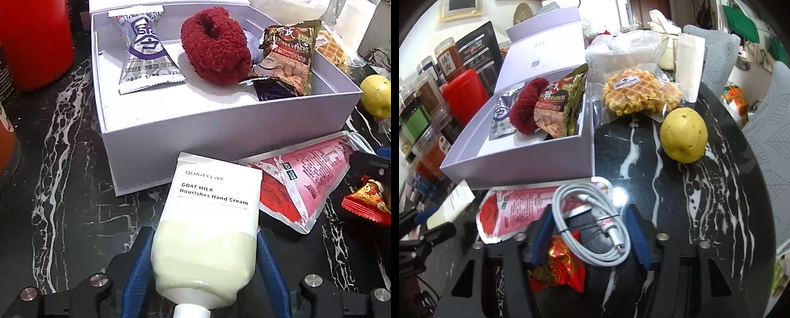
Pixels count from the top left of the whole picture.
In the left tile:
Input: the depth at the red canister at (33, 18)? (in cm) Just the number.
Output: 17.5
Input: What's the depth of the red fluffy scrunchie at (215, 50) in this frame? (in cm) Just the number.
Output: 21.2
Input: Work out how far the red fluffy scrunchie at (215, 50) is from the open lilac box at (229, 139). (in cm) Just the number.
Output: 10.0
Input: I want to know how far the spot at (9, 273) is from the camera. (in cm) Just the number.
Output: 11.6
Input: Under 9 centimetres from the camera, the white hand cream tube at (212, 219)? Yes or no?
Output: No.
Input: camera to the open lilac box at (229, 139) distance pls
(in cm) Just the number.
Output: 16.2
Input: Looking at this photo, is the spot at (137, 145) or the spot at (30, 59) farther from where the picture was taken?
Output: spot at (30, 59)
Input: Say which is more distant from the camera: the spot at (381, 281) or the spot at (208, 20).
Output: spot at (208, 20)
